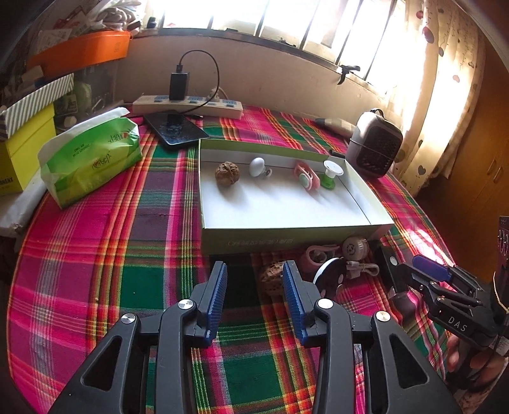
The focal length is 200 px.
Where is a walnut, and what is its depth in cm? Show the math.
Location: (227, 172)
Edges: (222, 185), (232, 163)
Apparent size = √((232 - 222)² + (185 - 163)²) = 24 px
Physical size ≈ 2.7 cm
Distance from the camera = focal length × physical size / apparent size = 200 × 2.7 / 24 = 22.5 cm
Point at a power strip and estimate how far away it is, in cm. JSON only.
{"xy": [188, 105], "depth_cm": 34.9}
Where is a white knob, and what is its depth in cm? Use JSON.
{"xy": [257, 166], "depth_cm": 23.7}
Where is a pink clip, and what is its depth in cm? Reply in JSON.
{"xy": [306, 180], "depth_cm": 25.8}
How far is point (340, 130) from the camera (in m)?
0.495
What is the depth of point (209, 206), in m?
0.198
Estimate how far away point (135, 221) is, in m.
0.163
